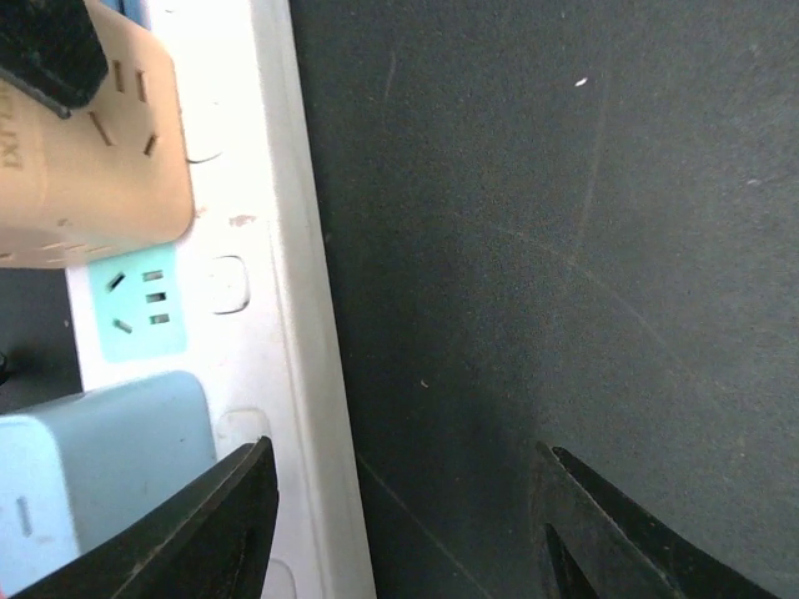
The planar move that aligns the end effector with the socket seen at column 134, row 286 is 7.9 centimetres to the left and 1.5 centimetres up.
